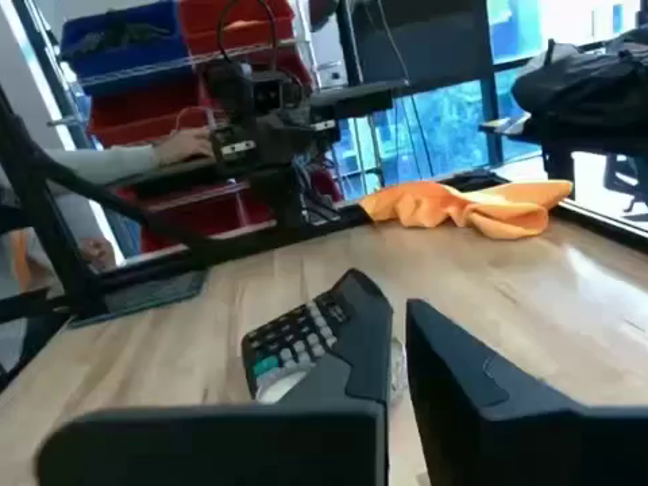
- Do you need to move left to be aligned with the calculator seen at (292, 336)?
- Yes.
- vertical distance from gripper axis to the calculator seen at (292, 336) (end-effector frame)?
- That's 17.6 cm down, gripper frame.
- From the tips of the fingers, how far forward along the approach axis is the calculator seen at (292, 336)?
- 26.5 cm.
